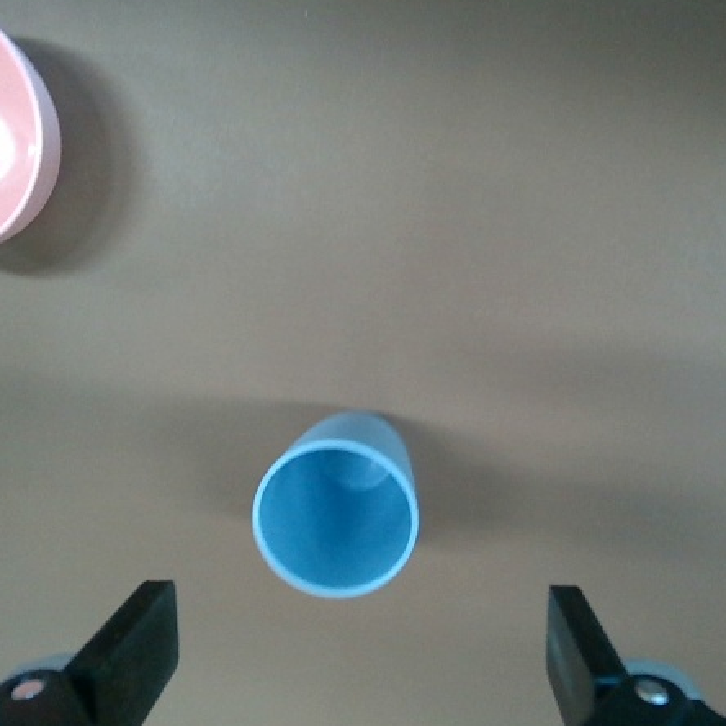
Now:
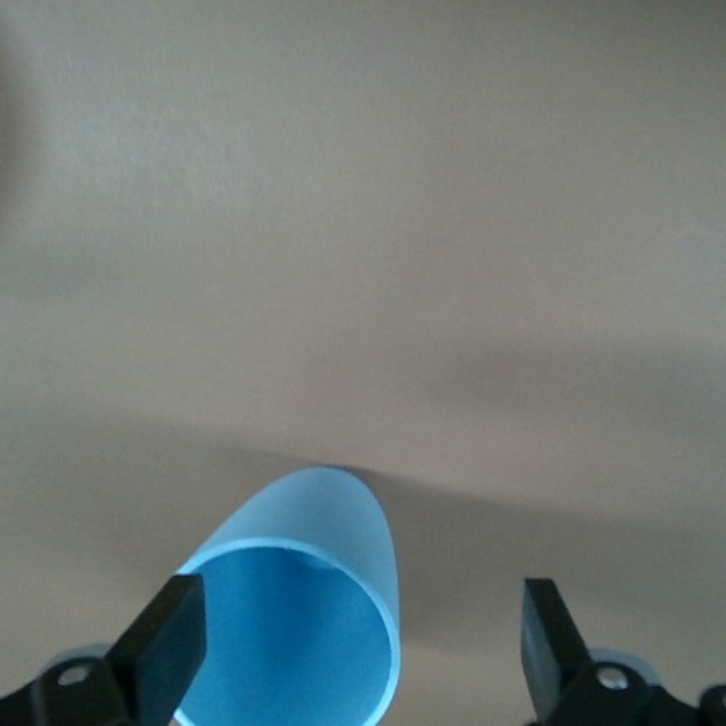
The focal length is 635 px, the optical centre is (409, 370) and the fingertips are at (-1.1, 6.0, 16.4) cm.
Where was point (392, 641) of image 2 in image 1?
[413, 520]
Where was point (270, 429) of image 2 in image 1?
[318, 385]
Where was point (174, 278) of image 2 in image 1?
[245, 277]
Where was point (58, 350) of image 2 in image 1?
[158, 332]
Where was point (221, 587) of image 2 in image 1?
[293, 481]
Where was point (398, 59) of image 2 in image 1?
[409, 111]
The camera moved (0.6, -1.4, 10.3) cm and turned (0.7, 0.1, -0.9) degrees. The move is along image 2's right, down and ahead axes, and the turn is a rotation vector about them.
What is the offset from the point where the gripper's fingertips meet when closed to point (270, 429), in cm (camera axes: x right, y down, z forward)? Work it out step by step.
Match in image 1: (318, 385)
Lens distortion: small
Corrected for the turn = (318, 385) rotated by (-0.7, -0.1, 0.9) degrees = (317, 391)
Shift in x = 317 − 270 = 47 px
Pixels from centre = 317 − 409 = -92 px
Depth = (focal length × move right − pixels from centre × move ahead) / shift = (635 × 0.6 − (-92) × 10.3) / 47 = (381 − (-947.6)) / 47 = 1328.6 / 47 = 28.3 cm
Right of the camera = (x − centre x) × depth / focal length = (270 − 409) × 28.3 / 635 = -6.2 cm
Down from the camera = (y − centre y) × depth / focal length = (429 − 370) × 28.3 / 635 = 2.6 cm
Offset = (right, down, depth) − fingertips = (-6.2, 2.6, 28.3) − (-1.1, 6.0, 16.4) = (-5.1, -3.4, 11.9) cm
Between the fingers? no
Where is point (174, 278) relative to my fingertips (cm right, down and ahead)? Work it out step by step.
Match in image 1: (245, 277)
Lens distortion: small
Corrected for the turn = (245, 277) rotated by (-0.7, -0.1, 0.9) degrees = (246, 282)
Shift in x = 246 − 174 = 72 px
Pixels from centre = 246 − 409 = -163 px
Depth = (focal length × move right − pixels from centre × move ahead) / shift = (635 × 0.6 − (-163) × 10.3) / 72 = (381 − (-1678.9)) / 72 = 2059.9 / 72 = 28.6 cm
Right of the camera = (x − centre x) × depth / focal length = (174 − 409) × 28.6 / 635 = -10.6 cm
Down from the camera = (y − centre y) × depth / focal length = (278 − 370) × 28.6 / 635 = -4.1 cm
Offset = (right, down, depth) − fingertips = (-10.6, -4.1, 28.6) − (-1.1, 6.0, 16.4) = (-9.5, -10.1, 12.2) cm
Between the fingers? no
